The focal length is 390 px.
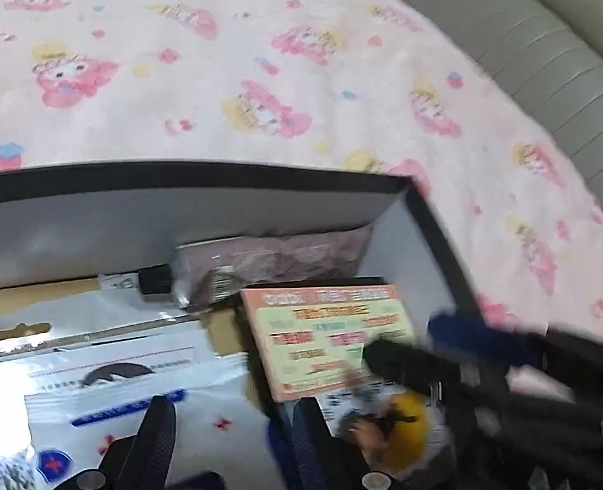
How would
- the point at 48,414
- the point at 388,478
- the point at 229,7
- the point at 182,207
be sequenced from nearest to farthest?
the point at 388,478 → the point at 48,414 → the point at 182,207 → the point at 229,7

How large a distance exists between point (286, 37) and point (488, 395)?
480 mm

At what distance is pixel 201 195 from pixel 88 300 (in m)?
0.073

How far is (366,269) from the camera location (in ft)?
0.839

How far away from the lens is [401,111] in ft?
1.401

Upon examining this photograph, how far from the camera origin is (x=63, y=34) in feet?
0.987

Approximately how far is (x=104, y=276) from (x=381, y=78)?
1.334 feet

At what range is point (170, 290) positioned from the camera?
0.598ft

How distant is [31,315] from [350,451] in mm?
146

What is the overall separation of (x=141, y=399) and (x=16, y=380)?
0.055m

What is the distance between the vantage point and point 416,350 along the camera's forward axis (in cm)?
13.3

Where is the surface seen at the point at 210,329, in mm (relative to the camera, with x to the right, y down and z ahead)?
(-43, 40, 179)

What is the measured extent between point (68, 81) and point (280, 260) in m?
0.242

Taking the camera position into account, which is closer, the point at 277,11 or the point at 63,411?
the point at 63,411

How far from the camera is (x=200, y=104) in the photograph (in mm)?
318

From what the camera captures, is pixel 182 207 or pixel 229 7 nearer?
pixel 182 207

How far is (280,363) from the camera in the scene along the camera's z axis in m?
0.158

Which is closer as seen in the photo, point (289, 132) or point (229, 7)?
point (289, 132)

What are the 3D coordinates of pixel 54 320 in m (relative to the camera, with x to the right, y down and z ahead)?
(-0.109, 0.031, 0.145)

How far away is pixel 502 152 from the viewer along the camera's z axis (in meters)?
0.476

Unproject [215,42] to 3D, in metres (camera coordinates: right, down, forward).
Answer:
(-0.088, -0.238, 0.401)

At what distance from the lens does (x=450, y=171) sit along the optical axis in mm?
397

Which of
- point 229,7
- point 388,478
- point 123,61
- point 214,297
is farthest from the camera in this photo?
point 229,7
